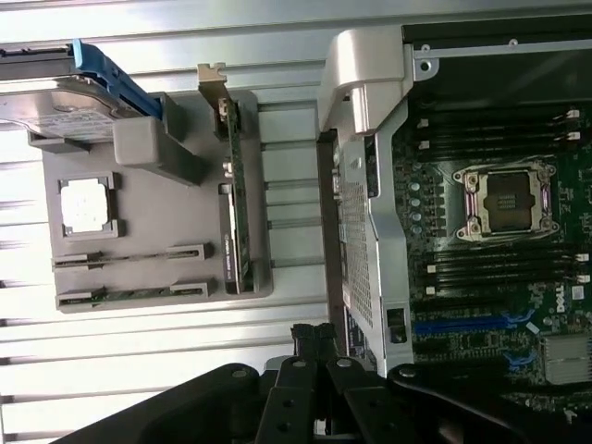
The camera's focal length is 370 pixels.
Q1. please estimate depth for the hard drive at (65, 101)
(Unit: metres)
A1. Approximately 0.239 m.

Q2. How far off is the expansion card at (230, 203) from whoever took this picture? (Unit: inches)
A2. Approximately 11.3 in.

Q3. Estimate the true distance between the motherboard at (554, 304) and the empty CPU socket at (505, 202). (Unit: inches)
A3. Approximately 4.5 in.

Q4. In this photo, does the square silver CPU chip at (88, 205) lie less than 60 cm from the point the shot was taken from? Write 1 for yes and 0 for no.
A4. 1

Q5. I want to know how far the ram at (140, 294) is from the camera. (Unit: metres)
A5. Approximately 0.350 m.

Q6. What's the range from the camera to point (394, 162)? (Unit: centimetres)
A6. Approximately 35.2 cm.

